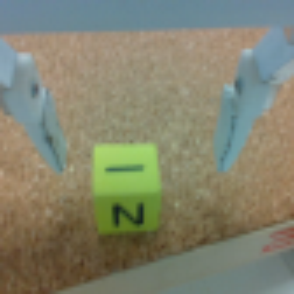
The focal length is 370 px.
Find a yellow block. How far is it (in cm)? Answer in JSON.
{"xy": [127, 187], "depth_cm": 18.6}
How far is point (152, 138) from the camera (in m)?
0.264
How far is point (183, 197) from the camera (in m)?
0.231
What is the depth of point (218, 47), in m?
0.350
